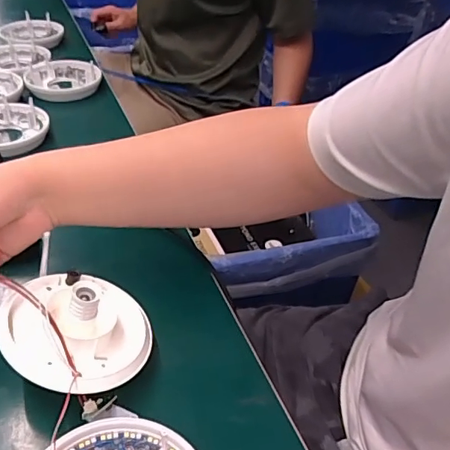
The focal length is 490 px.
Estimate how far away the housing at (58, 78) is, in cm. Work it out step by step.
Opposite edges: (23, 79), (102, 79)
Physical size ≈ 14.0 cm
Size in pixels = 102 − 23 = 79 px
Depth = focal length × physical size / size in pixels = 490 × 14.0 / 79 = 86.8 cm
